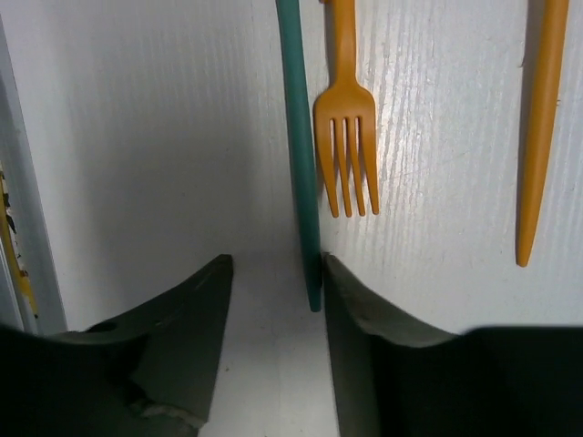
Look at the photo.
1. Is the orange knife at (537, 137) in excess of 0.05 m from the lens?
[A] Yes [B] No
A
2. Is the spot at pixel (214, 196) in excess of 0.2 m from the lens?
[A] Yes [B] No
B
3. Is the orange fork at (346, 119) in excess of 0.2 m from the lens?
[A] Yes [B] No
B
